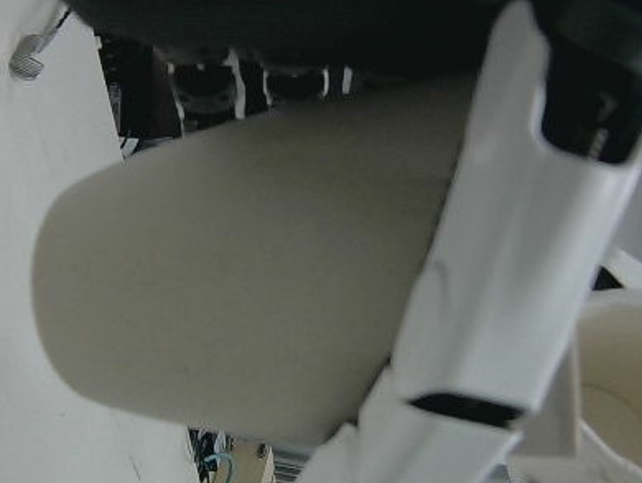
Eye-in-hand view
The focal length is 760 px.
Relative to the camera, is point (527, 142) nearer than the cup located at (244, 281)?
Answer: Yes.
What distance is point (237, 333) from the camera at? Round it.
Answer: 14 centimeters.
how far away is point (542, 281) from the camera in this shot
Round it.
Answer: 10 centimeters.
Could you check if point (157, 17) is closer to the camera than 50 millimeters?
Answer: No.
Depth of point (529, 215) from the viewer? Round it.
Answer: 9 centimeters.
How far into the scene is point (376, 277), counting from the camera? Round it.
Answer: 13 centimeters.
